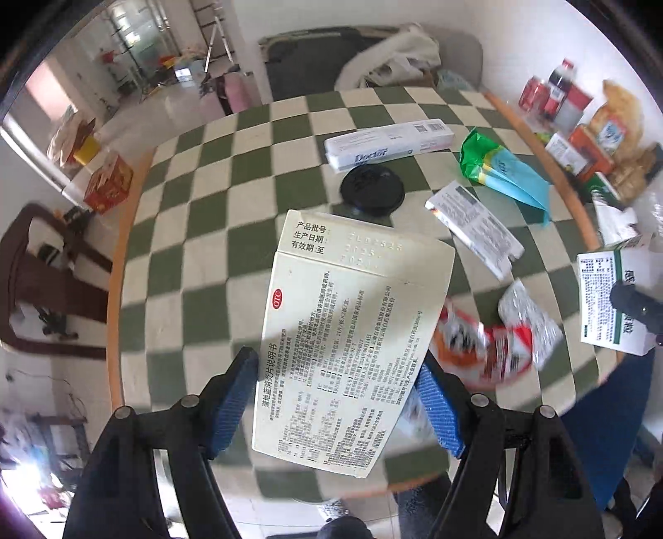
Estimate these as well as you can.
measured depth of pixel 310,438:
0.11 metres
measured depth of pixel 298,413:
0.11 metres
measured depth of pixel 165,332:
0.29 metres
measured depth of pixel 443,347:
0.25 metres
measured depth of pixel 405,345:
0.10 metres
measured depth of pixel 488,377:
0.24 metres
